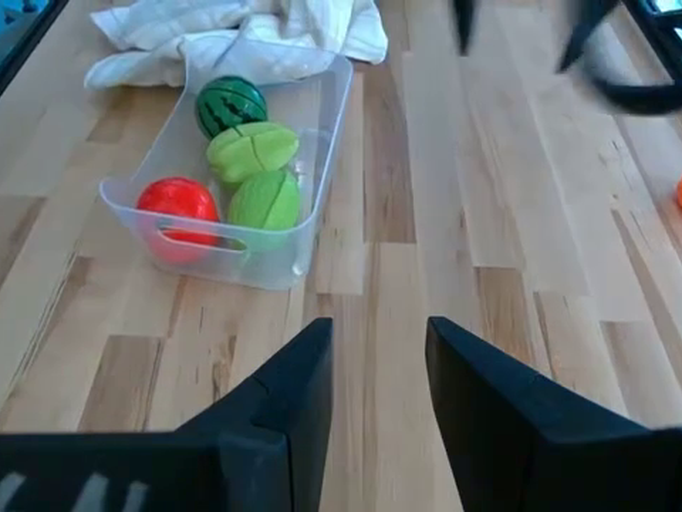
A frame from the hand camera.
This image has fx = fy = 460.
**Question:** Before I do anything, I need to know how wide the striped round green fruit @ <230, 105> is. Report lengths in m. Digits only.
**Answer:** 0.056

